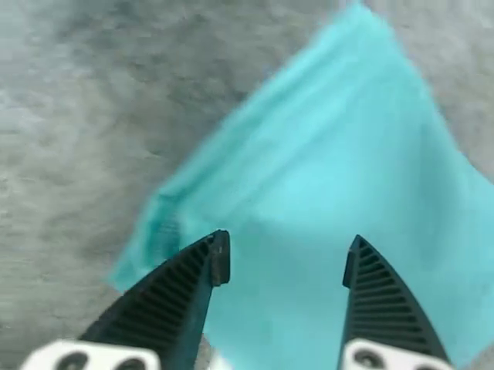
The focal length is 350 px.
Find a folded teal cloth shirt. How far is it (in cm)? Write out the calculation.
Pixel: (324, 177)
Endpoints: (223, 356), (455, 142)
Size in pixels = √((455 - 223)² + (356 - 142)²) = 316 px
Actual size ≈ 15.5 cm
Depth = focal length × actual size / size in pixels = 350 × 15.5 / 316 = 17.2 cm
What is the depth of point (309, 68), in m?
0.16
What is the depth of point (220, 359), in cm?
17.4
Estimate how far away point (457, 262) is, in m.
0.18
